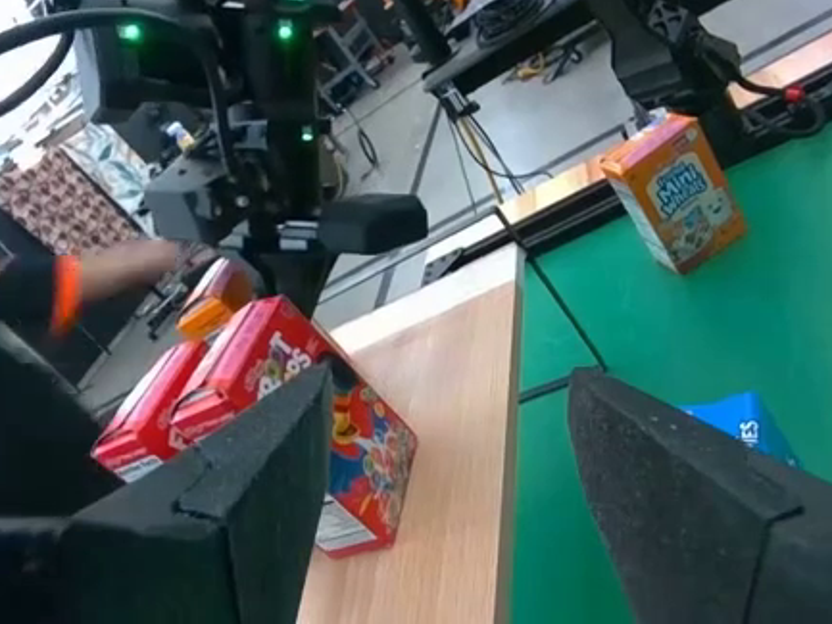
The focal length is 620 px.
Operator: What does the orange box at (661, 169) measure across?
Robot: 7.9 cm
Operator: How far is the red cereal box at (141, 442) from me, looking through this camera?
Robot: 30.2 cm
